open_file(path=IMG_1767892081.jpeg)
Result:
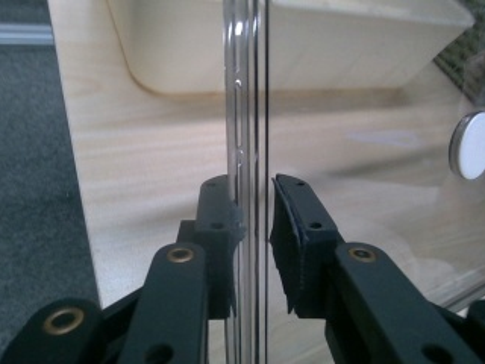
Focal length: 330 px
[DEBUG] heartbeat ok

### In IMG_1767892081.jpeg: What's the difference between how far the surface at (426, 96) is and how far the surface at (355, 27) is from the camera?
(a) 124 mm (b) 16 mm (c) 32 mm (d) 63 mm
(a) 124 mm

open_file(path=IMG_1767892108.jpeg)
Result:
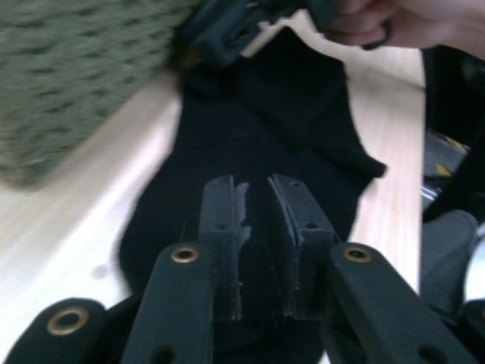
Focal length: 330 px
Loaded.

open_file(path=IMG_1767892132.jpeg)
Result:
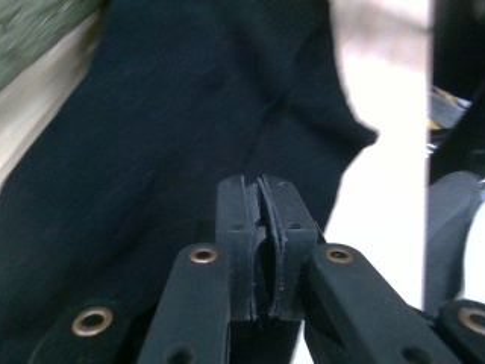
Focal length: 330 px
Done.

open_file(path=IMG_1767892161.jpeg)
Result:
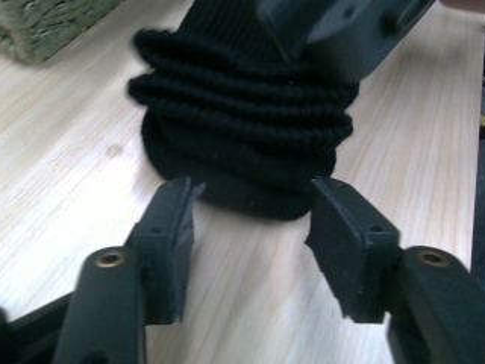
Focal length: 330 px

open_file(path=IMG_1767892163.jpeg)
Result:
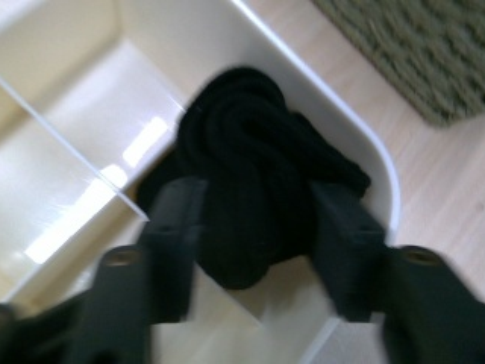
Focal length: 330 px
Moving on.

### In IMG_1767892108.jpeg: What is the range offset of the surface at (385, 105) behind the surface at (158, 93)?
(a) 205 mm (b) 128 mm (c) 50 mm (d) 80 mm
(d) 80 mm

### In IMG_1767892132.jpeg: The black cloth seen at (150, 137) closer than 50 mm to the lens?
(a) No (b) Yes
(a) No

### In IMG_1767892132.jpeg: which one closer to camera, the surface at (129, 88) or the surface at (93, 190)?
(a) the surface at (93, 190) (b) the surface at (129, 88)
(a) the surface at (93, 190)

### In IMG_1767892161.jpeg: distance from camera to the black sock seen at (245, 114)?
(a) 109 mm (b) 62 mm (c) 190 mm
(a) 109 mm

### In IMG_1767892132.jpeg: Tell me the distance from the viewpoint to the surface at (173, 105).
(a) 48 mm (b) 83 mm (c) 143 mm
(c) 143 mm

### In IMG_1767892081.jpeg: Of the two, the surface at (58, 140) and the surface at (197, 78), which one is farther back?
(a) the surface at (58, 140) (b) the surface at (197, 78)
(a) the surface at (58, 140)

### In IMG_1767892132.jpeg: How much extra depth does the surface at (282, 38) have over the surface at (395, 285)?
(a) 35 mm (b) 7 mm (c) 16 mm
(a) 35 mm

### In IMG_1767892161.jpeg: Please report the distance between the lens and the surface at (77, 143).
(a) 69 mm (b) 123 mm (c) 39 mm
(b) 123 mm

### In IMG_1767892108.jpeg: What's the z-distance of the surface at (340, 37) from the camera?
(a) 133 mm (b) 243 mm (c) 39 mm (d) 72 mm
(b) 243 mm

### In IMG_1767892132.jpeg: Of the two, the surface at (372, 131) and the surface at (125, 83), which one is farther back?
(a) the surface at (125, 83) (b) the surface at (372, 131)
(b) the surface at (372, 131)

